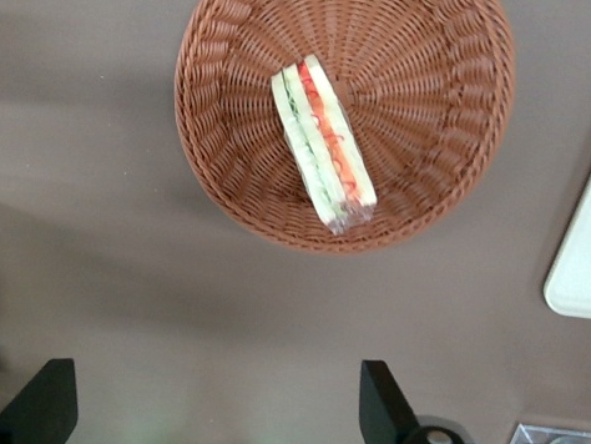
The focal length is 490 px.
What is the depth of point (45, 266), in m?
0.561
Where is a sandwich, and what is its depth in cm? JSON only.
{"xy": [322, 144], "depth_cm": 40.3}
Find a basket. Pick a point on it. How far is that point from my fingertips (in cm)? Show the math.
Where the fingertips would meet: pixel (221, 367), depth: about 16.3 cm
Basket: pixel (216, 31), depth: about 41.8 cm
Ahead = object depth - fingertip depth = 41.8 - 16.3 = 25.5 cm
Right of the fingertips: about -2.4 cm
Down from the fingertips: about -20.9 cm
Straight-line distance = sqrt(ahead^2 + right^2 + down^2) = sqrt(25.5^2 + (-2.4)^2 + (-20.9)^2) = 33.1 cm
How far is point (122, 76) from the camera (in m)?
0.472
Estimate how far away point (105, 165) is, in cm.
51.0
